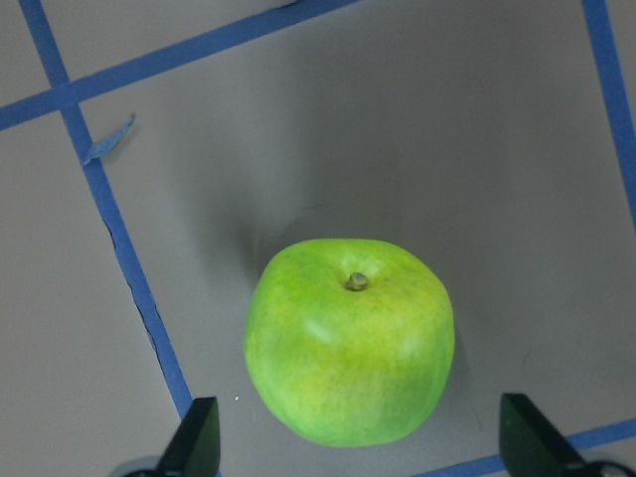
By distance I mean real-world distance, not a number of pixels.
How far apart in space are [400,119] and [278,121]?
0.056 meters

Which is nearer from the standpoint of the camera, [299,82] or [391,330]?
[391,330]

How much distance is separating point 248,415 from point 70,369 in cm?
9.5

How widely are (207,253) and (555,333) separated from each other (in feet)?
0.569

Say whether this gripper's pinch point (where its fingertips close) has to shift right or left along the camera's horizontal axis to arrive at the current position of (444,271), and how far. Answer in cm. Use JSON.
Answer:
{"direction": "right", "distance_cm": 4.7}

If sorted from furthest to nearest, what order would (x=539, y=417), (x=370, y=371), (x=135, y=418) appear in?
1. (x=135, y=418)
2. (x=370, y=371)
3. (x=539, y=417)

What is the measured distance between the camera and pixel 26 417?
0.242 metres

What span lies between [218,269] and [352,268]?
0.081m

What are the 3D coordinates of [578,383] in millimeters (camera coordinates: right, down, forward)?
(128, 71, 227)

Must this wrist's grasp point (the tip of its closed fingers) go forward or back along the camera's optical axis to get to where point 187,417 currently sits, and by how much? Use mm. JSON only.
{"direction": "back", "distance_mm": 29}

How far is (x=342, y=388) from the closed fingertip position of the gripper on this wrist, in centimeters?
1.4

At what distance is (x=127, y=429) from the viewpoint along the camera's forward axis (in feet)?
0.793

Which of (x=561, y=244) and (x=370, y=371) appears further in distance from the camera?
(x=561, y=244)

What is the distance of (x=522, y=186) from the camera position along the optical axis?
212 mm

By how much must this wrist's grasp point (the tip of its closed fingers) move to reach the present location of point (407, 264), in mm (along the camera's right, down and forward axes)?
(21, -48, 14)

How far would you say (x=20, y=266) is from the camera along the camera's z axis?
0.750 ft

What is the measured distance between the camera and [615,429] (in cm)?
23.1

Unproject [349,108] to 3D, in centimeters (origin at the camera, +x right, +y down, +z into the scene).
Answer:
(1.3, -6.0, 21.0)

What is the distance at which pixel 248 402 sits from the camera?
237 mm

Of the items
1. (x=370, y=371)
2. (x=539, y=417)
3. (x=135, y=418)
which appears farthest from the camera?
(x=135, y=418)

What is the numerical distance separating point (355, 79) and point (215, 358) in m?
0.151

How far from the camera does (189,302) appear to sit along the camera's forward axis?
0.752 feet

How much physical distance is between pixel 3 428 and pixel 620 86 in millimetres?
348

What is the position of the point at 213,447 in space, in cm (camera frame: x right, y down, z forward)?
(-3.2, 6.3, 13.9)

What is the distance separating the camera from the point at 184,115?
0.700 ft

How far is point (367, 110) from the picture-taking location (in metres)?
0.210
